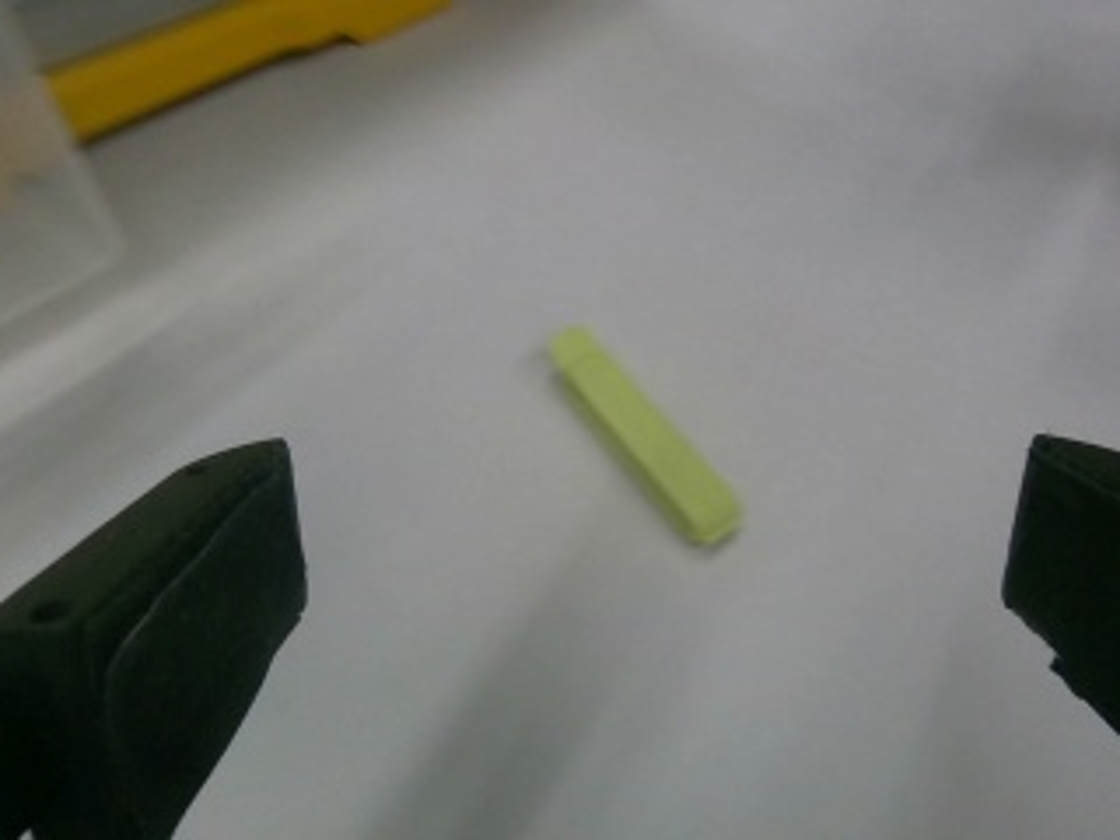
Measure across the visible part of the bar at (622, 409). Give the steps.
Physical size ≈ 6.8 cm
Edges: (560, 334), (727, 536)
Size in pixels = √((727 - 560)² + (536 - 334)²) = 262 px
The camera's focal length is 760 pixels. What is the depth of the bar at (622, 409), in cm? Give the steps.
Depth = focal length · physical size / size in pixels = 760 · 6.8 / 262 = 19.7 cm
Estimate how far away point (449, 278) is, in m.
0.226
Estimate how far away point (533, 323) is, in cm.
21.9
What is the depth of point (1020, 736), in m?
0.163
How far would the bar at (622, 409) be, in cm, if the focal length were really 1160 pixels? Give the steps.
Depth = focal length · physical size / size in pixels = 1160 · 6.8 / 262 = 30.1 cm
